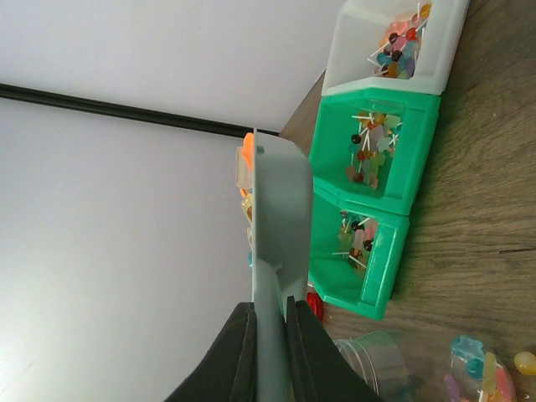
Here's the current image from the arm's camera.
<question>Can you tell whether the green plastic tray at pixel (399,176) is broader than 20 centimetres? Return a boolean.</question>
<answer>false</answer>
<question>farther from camera: the white bin at pixel (363,20) or the green plastic tray at pixel (399,176)?</question>
<answer>the white bin</answer>
